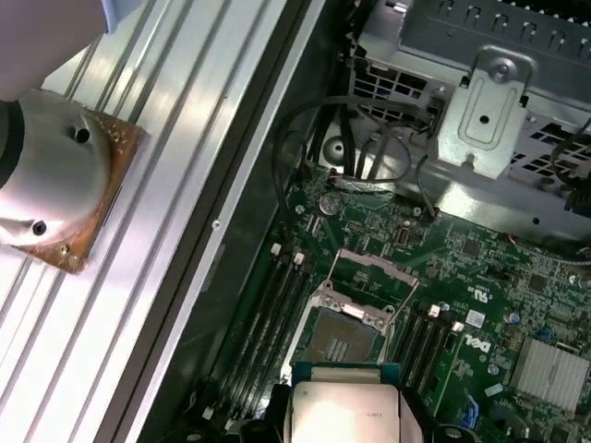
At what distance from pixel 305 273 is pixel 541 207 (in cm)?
21.4

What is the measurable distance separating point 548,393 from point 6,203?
0.439 m

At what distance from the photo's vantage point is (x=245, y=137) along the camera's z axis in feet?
0.585

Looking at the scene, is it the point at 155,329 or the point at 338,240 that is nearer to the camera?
the point at 155,329

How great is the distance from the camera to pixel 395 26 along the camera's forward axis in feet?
0.821

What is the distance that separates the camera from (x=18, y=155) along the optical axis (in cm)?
26.8

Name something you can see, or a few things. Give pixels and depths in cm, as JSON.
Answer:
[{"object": "motherboard", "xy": [481, 268], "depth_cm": 30.3}, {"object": "cpu cover", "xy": [391, 269], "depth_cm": 30.7}]

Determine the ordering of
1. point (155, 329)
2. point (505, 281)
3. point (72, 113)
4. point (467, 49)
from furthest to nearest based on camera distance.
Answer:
1. point (72, 113)
2. point (505, 281)
3. point (467, 49)
4. point (155, 329)

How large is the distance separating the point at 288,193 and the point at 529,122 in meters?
0.188

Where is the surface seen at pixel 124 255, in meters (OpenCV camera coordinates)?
(-0.167, 0.029, 0.356)

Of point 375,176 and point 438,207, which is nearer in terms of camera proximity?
point 438,207

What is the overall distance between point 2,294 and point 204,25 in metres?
0.341

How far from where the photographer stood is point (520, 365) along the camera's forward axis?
285 mm

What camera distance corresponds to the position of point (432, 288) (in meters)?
0.304

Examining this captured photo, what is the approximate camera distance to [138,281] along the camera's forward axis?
0.352 m

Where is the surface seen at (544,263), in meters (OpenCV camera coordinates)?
(0.204, 0.031, 0.298)

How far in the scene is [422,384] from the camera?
0.290 m

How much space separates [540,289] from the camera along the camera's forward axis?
0.970ft
